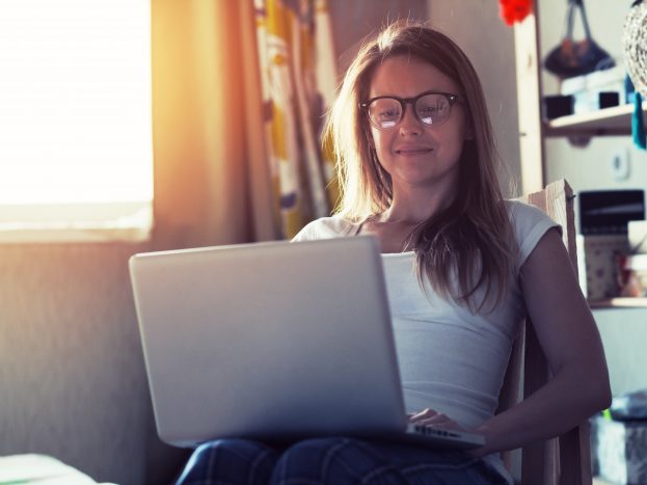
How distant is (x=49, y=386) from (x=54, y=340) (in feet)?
0.40

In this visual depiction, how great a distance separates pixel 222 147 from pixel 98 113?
39 cm

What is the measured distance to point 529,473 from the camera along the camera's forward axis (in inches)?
51.5

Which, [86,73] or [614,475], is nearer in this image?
[614,475]

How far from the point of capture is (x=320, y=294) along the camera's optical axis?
962 mm

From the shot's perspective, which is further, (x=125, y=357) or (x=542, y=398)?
(x=125, y=357)

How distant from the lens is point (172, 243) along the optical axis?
107 inches

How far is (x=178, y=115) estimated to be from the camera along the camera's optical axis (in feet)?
8.93

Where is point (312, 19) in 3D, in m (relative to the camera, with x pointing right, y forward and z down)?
(-0.04, 2.88, -0.69)

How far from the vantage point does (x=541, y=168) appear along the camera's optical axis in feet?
7.21

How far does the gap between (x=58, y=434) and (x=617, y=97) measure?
1.62 metres

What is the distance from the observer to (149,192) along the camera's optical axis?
279cm

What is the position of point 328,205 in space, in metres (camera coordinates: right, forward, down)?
(0.02, 2.84, -0.11)

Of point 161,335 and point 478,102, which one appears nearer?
point 161,335

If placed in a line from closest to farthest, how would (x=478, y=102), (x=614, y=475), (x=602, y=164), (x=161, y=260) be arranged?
(x=161, y=260) → (x=478, y=102) → (x=614, y=475) → (x=602, y=164)

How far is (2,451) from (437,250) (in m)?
1.47

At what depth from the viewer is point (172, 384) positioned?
3.50ft

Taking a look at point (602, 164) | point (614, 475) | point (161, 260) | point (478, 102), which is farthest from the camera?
point (602, 164)

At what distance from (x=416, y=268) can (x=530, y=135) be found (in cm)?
99

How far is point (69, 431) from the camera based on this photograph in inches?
96.6

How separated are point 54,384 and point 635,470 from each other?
1.46 meters

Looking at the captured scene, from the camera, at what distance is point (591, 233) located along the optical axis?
2178mm

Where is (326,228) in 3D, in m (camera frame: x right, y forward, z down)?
(0.01, 1.56, -0.02)
